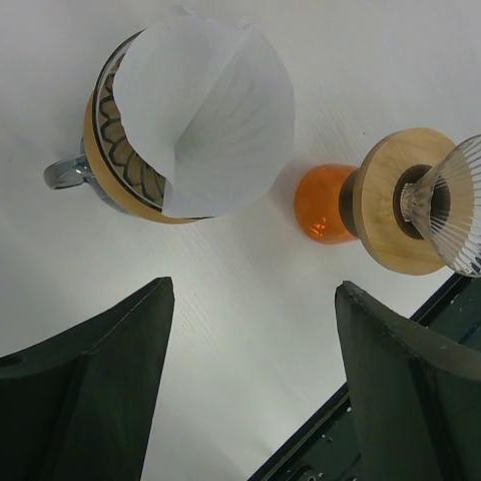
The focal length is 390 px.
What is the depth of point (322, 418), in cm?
46.5
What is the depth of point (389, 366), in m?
0.09
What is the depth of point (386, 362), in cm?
9.2
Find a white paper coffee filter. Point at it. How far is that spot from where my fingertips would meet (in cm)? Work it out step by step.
Where the fingertips would meet: pixel (252, 291), depth ≈ 14.9 cm
White paper coffee filter: pixel (202, 90), depth ≈ 24.8 cm
Ahead = object depth - fingertip depth = 24.8 - 14.9 = 9.9 cm
Right of the fingertips ≈ -3.1 cm
Down from the fingertips ≈ -11.5 cm
Distance = √(ahead² + right² + down²) = √(9.9² + (-3.1)² + (-11.5)²) = 15.5 cm
